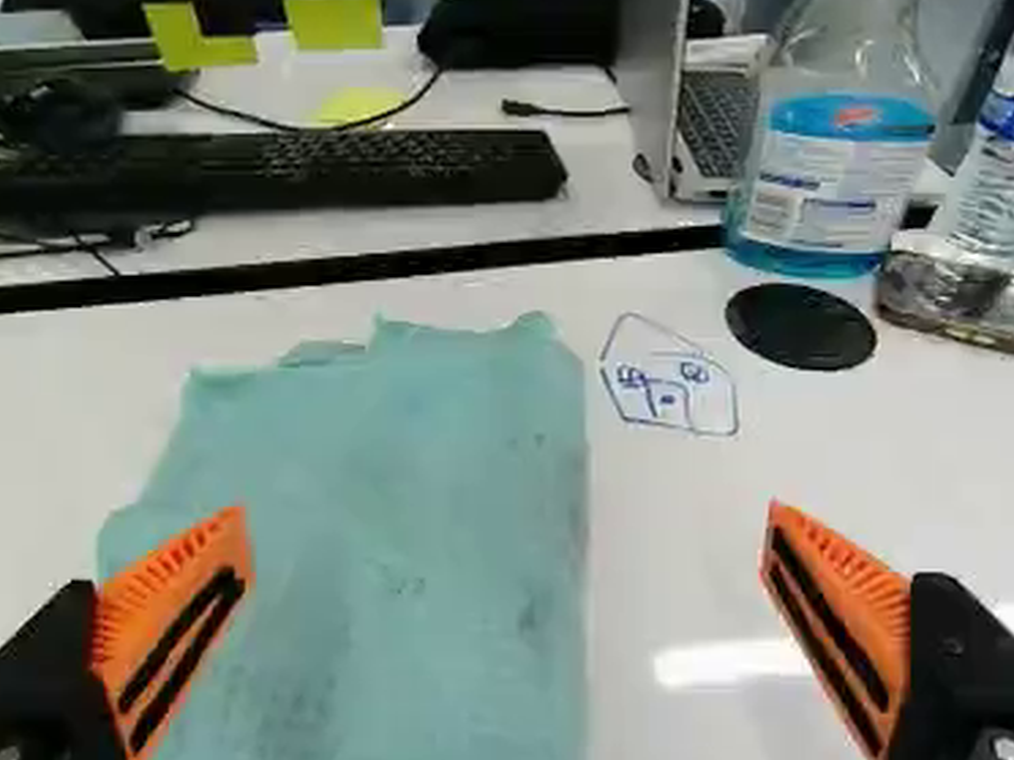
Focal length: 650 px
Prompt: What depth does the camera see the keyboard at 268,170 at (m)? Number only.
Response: 0.505

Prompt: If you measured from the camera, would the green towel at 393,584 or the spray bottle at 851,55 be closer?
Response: green towel

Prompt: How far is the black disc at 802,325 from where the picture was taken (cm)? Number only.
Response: 40.9

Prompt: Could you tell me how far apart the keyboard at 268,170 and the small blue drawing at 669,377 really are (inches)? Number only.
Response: 13.6

